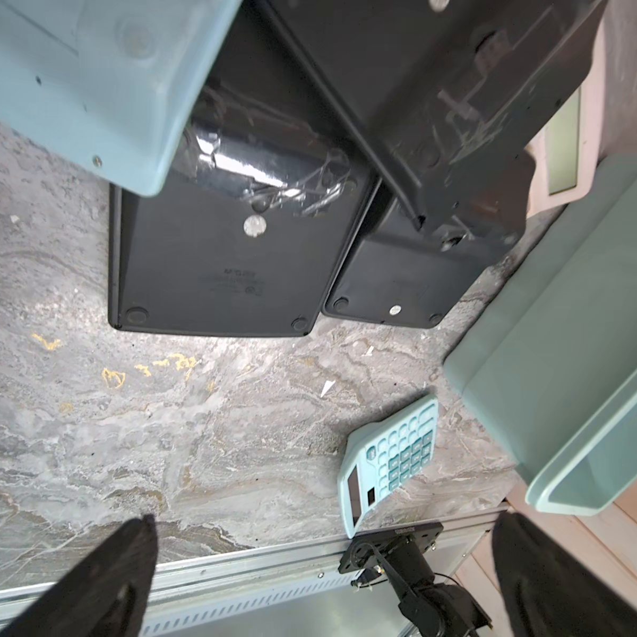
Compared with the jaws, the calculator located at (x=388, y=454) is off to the right.
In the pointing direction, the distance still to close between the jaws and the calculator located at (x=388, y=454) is 22.0 centimeters.
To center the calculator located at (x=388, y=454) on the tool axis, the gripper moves 6.8 centimeters right and 19.9 centimeters down.
